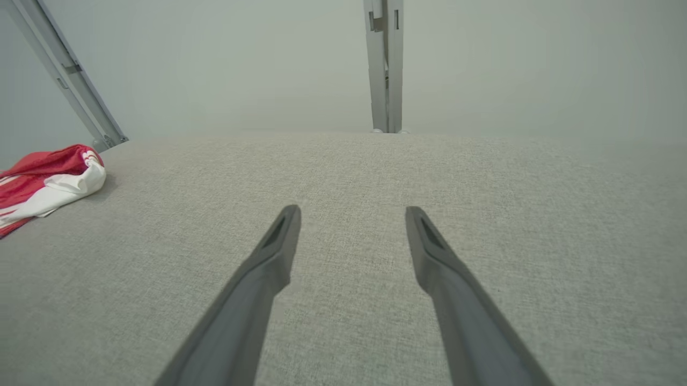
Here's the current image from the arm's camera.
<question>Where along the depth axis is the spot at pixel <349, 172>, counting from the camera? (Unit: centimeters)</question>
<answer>Maybe 30.0 centimeters.</answer>
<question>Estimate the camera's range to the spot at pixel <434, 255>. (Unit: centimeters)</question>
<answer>That's 8.1 centimeters.</answer>
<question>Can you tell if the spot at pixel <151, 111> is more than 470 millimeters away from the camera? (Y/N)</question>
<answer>Y</answer>
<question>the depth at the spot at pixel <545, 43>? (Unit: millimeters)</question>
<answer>About 488 millimeters.</answer>
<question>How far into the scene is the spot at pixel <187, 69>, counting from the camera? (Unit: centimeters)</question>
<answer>The camera is 74.1 centimeters from the spot at pixel <187, 69>.</answer>
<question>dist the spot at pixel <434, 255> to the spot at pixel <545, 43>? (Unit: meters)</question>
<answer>Roughly 0.615 meters in a straight line.</answer>
